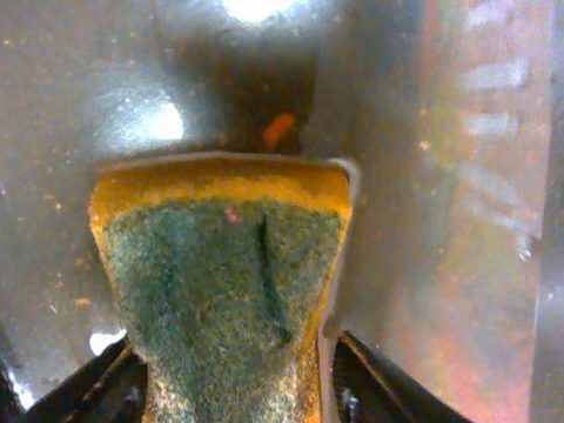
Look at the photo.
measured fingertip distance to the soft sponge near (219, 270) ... 32 mm
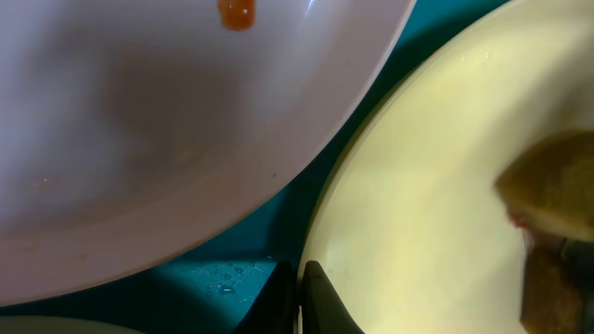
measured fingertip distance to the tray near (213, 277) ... 27 mm
